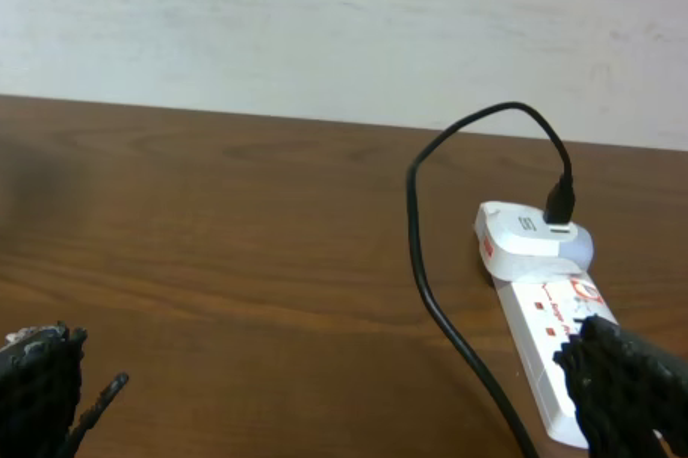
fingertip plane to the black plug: 23.0 centimetres
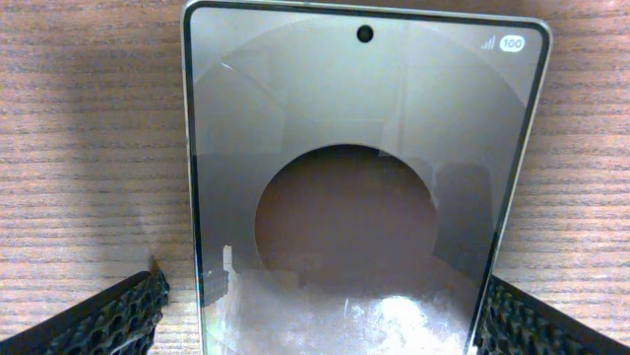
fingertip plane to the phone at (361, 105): 0.7 centimetres
